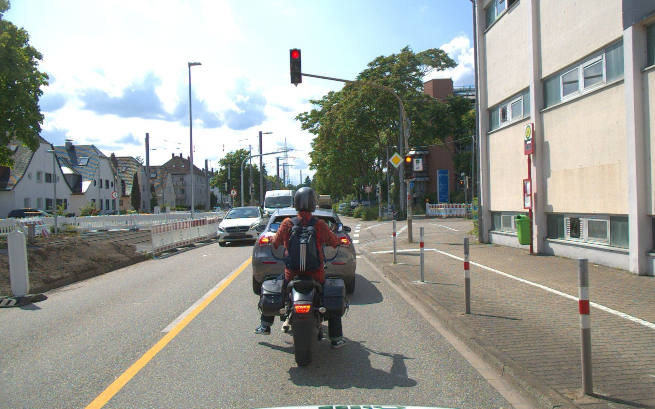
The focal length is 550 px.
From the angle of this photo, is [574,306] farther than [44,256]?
No

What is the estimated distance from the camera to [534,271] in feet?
36.0

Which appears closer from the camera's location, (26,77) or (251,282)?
(251,282)

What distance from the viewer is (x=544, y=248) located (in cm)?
1405

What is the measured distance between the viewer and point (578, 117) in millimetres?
12230

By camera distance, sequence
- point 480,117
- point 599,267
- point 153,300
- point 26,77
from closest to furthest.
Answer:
point 153,300 → point 599,267 → point 480,117 → point 26,77

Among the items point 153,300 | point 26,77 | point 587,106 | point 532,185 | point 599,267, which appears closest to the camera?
point 153,300

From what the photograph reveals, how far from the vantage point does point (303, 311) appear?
4.93 m

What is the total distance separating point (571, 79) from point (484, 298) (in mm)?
8383

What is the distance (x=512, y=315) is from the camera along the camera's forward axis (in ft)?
22.5

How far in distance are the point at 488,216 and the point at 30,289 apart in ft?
45.0

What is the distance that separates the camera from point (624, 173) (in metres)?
10.5

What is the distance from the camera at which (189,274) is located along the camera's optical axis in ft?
41.1

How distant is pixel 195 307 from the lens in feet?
26.7

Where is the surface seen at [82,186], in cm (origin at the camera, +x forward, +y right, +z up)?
(7299, -3319, 188)

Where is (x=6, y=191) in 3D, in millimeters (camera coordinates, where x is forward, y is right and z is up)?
(53994, -31971, 881)

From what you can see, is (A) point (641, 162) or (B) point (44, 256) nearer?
(A) point (641, 162)

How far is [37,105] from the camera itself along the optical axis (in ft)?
86.9

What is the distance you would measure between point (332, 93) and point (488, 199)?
5934 cm

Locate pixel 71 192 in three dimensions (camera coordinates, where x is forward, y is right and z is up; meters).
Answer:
(67.69, -32.10, 1.07)

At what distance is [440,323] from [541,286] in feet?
8.85

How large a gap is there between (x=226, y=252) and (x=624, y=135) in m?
12.7

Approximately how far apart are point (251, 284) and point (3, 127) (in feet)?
65.9
